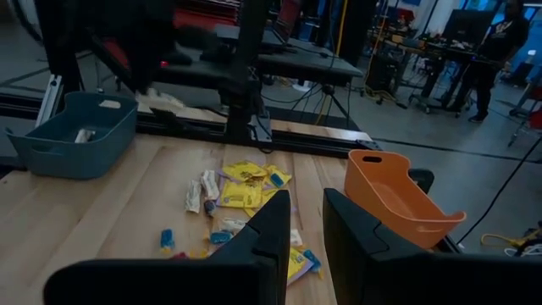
The straight-line distance between the gripper tips and the orange bin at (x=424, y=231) is 39 centimeters.
The approach-axis offset between the TCP and the yellow packet at (x=243, y=169) is 40 centimeters.
The horizontal offset in the image from the tool tip to the yellow packet at (x=243, y=169) is 7 centimeters left.
